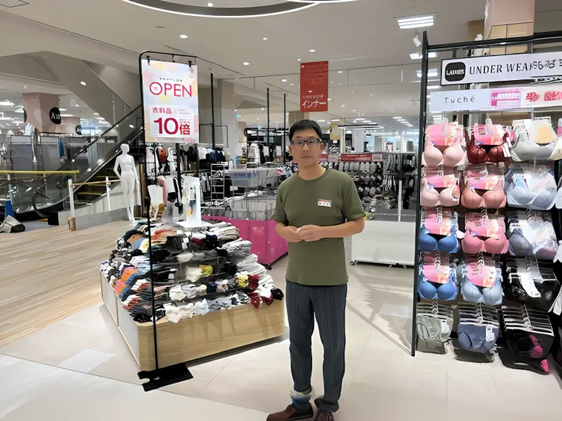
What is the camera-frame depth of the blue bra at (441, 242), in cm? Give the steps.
Edge pixels: (418, 238), (458, 242)
True size across the view: about 31.6 cm
Apparent size = sqrt((458 - 418)^2 + (242 - 238)^2) = 40 px
Focal length: about 400 px
Distance = focal length * true size / apparent size = 400 * 31.6 / 40 = 316.0 cm
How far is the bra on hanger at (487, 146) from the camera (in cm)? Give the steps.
Edge pixels: (467, 140), (506, 140)
True size across the view: about 29.1 cm
Apparent size = 506 - 467 = 39 px
Distance = focal length * true size / apparent size = 400 * 29.1 / 39 = 298.5 cm
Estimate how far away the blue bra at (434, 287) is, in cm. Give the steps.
Edge pixels: (417, 287), (458, 287)
True size across the view: about 31.8 cm
Apparent size = 458 - 417 = 41 px
Distance = focal length * true size / apparent size = 400 * 31.8 / 41 = 310.2 cm
